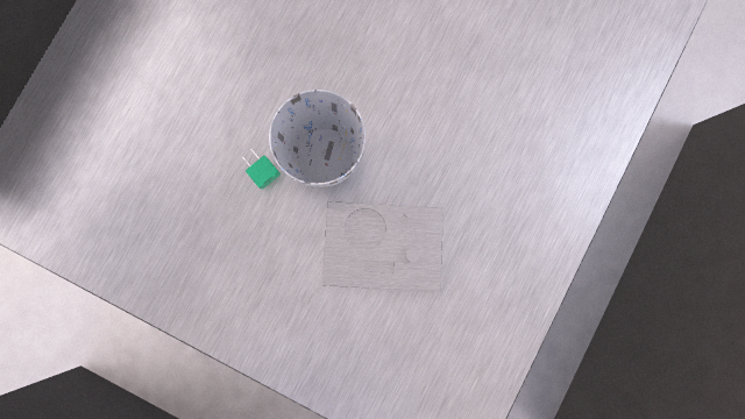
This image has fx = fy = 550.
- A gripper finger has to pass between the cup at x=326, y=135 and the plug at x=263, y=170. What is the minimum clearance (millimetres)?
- Around 18 mm.
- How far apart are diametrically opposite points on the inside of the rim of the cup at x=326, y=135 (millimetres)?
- Around 88 mm.
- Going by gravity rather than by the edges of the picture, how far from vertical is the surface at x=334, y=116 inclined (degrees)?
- Around 9°.
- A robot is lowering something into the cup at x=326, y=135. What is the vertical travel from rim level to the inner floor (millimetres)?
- Around 97 mm.
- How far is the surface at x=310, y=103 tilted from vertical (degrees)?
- Around 5°.
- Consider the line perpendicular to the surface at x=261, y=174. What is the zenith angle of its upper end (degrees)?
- Around 1°.
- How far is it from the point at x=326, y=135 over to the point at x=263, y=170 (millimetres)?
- Around 80 mm.
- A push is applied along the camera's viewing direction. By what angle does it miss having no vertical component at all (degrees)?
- Around 85°.
